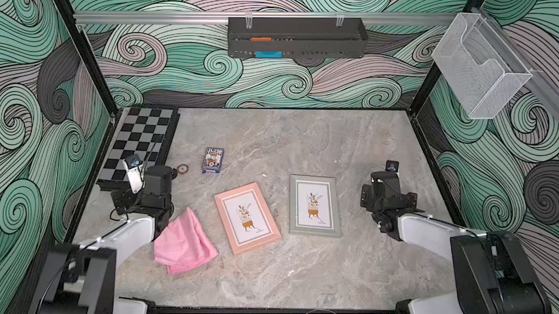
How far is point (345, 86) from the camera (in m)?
1.207
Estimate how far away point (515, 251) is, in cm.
46.2
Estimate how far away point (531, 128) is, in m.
0.768
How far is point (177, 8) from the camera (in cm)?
95.1
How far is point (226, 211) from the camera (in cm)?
94.6
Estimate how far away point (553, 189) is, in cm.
71.3
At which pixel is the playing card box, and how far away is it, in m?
(212, 164), 1.051 m
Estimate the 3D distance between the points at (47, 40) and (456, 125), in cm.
127.4
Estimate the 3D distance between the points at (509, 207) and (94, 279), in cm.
98.3
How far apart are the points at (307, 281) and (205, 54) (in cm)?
78.1
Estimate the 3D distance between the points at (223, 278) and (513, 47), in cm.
94.4
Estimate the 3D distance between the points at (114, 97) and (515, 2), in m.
1.295
